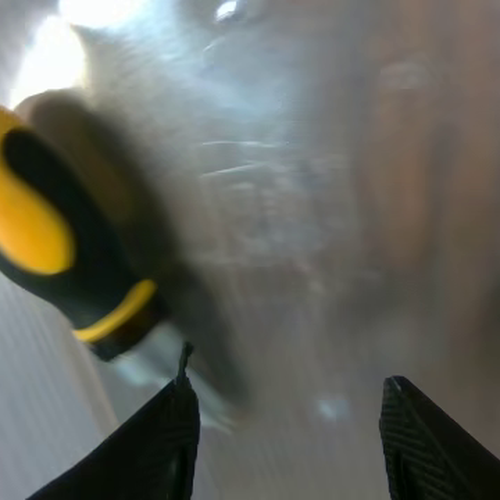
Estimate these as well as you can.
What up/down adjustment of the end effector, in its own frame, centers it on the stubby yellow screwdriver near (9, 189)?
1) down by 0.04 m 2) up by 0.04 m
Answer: 2) up by 0.04 m
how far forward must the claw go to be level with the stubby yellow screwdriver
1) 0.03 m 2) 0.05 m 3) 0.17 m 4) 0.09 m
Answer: 1) 0.03 m
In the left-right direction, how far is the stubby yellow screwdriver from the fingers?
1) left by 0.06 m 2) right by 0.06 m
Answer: 1) left by 0.06 m
